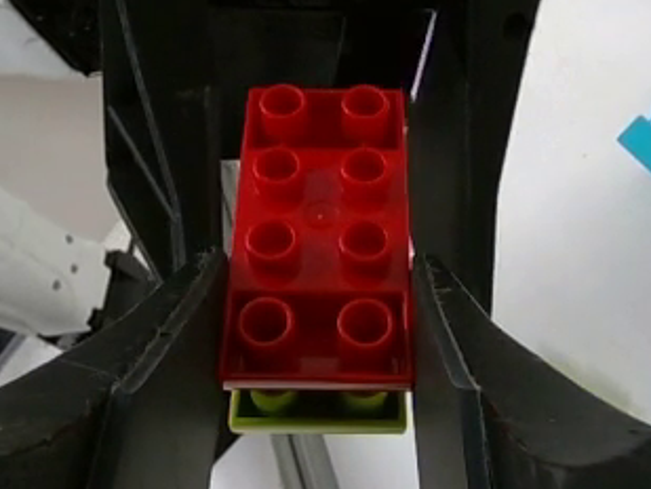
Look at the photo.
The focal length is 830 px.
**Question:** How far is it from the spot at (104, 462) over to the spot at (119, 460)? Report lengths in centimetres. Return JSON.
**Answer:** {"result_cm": 0.4}

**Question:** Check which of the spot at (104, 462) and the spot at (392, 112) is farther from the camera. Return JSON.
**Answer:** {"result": "spot at (392, 112)"}

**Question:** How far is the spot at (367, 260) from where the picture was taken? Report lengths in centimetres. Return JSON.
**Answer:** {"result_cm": 13.7}

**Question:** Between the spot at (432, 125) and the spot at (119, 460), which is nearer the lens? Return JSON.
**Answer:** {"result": "spot at (119, 460)"}

